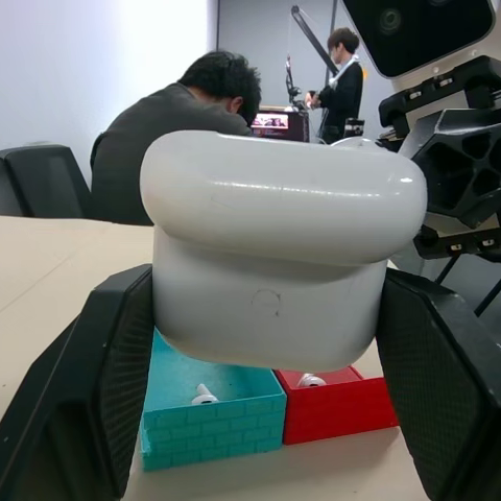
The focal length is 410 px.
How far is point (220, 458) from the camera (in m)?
0.248
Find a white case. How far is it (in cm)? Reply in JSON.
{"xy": [267, 261], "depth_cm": 8.2}
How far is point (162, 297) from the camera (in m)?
0.091
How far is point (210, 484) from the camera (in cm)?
23.3
